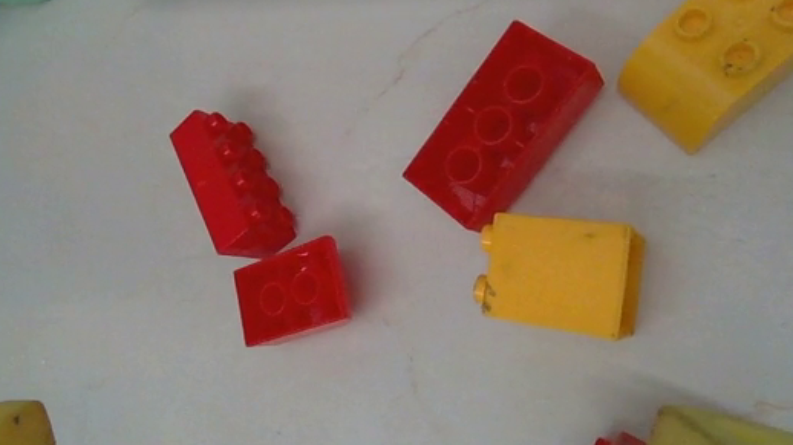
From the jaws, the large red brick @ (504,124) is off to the right as seen in the photo.
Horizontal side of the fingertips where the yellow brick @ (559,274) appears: right
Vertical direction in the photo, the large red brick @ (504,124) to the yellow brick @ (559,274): down.
